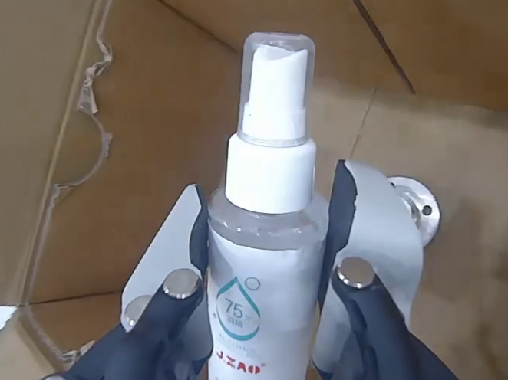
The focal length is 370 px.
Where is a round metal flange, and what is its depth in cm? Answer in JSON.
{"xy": [420, 201], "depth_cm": 24.5}
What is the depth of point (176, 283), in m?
0.089
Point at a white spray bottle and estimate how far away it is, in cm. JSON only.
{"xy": [267, 221], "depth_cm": 10.5}
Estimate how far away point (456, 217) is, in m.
0.239
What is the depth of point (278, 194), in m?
0.104
